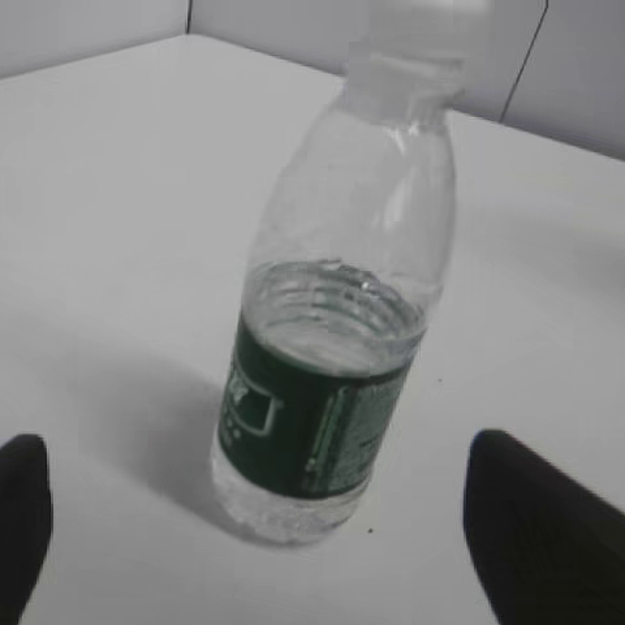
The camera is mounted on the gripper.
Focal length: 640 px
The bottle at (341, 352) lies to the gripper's right.
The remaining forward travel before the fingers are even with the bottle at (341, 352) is 5.4 centimetres.
